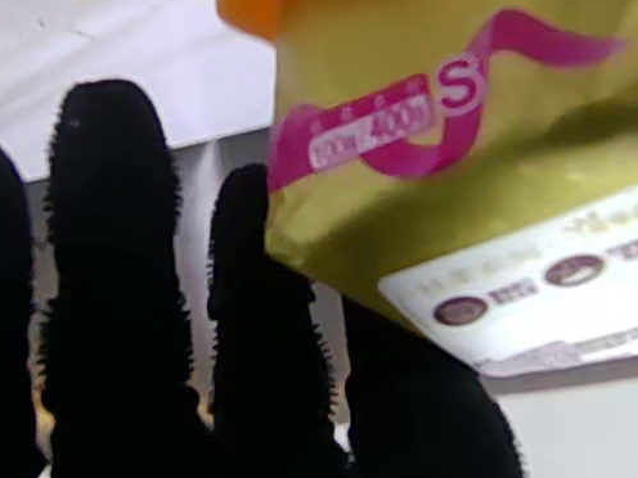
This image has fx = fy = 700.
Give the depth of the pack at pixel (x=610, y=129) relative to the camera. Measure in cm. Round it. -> 7 cm.
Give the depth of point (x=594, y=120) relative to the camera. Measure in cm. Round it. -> 7 cm.
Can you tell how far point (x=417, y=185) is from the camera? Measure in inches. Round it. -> 3 in.
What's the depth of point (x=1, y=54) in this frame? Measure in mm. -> 240 mm.
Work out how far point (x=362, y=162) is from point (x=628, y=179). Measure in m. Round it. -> 0.03 m.
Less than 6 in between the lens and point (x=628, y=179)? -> Yes.
